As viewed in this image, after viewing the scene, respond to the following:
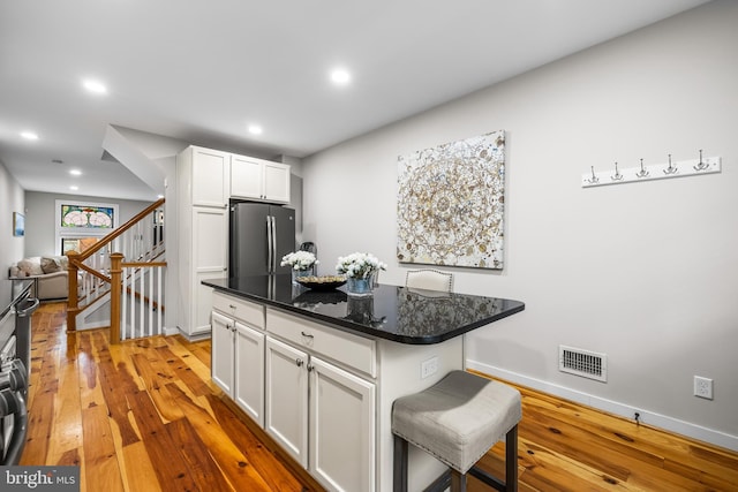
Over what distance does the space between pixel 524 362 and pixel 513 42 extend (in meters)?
2.35

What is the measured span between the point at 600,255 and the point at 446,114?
1.79 metres

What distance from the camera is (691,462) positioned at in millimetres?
1674

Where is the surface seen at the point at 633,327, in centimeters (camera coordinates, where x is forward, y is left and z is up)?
(206, -169, -52)

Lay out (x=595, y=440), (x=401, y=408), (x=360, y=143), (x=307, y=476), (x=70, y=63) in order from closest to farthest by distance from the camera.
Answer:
(x=401, y=408), (x=307, y=476), (x=595, y=440), (x=70, y=63), (x=360, y=143)

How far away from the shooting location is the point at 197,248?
12.2 feet

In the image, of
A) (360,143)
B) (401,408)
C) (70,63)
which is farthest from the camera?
(360,143)

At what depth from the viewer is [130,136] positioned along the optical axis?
3723 millimetres

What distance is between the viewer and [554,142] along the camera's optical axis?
2.41 meters

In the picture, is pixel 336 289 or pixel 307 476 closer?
pixel 307 476

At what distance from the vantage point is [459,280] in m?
2.96

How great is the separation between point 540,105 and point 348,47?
4.94ft

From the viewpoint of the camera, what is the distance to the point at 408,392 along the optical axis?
128cm

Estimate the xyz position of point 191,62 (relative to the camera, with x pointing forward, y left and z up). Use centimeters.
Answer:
(241, 132, 137)

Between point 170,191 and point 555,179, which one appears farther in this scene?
point 170,191

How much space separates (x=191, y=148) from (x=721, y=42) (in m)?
4.38

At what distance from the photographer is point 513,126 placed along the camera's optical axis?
2623 mm

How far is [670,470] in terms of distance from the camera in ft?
5.31

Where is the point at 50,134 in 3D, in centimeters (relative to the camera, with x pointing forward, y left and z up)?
(390, 386, 135)

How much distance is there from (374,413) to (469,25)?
224 centimetres

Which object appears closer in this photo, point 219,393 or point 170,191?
point 219,393

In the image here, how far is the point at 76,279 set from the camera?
401cm

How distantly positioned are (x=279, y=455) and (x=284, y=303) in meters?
0.87
